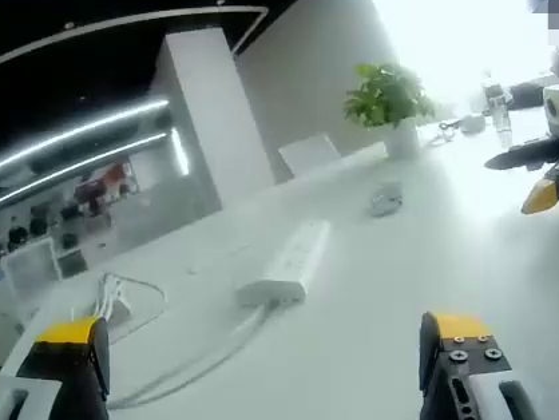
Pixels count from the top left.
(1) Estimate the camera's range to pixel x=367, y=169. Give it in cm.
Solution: 91.0cm
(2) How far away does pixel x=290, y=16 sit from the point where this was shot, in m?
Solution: 2.262m
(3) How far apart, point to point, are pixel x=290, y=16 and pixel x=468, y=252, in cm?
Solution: 274.5cm
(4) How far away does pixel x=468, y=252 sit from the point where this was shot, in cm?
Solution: 27.1cm
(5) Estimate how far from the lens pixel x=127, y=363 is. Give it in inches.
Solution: 10.7in
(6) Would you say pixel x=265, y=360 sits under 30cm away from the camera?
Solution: Yes
